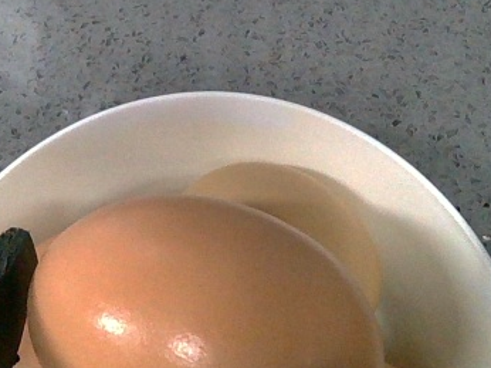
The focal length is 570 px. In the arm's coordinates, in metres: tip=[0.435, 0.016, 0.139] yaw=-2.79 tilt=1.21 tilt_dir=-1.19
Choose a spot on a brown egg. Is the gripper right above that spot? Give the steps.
Brown egg: pixel (199, 327)
Spot straight below the gripper: (255, 247)
Error right in the image ≈ -0.009 m
Error up in the image ≈ -0.018 m
Image right, in the arm's axes = (cos(yaw), sin(yaw)) = (cos(-2.79), sin(-2.79)) = (-0.939, -0.344)
Image up, in the arm's axes = (-sin(yaw), cos(yaw)) = (0.344, -0.939)
Move = error right × image right + error up × image up = -0.009 × (-0.939, -0.344) + (-0.018) × (0.344, -0.939) = (0.002, 0.020) m
Target = tip + move = (0.435, 0.016) + (0.002, 0.020) = (0.437, 0.036) m
Length of the move = √(0.002² + 0.020²) = 0.02010 m
Lined up (within 0.02 m)? 0.02010 ≥ 0.02, so no
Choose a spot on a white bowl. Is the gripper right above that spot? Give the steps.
White bowl: pixel (148, 145)
Spot straight below the gripper: (255, 247)
Error right in the image ≈ -0.025 m
Error up in the image ≈ 0.037 m
Image right, in the arm's axes = (cos(yaw), sin(yaw)) = (cos(-2.79), sin(-2.79)) = (-0.939, -0.344)
Image up, in the arm's axes = (-sin(yaw), cos(yaw)) = (0.344, -0.939)
Move = error right × image right + error up × image up = -0.025 × (-0.939, -0.344) + 0.037 × (0.344, -0.939) = (0.036, -0.026) m
Target = tip + move = (0.435, 0.016) + (0.036, -0.026) = (0.471, -0.010) m
Length of the move = √(0.036² + (-0.026)²) = 0.044 m
Lined up (within 0.02 m)? 0.044 ≥ 0.02, so no
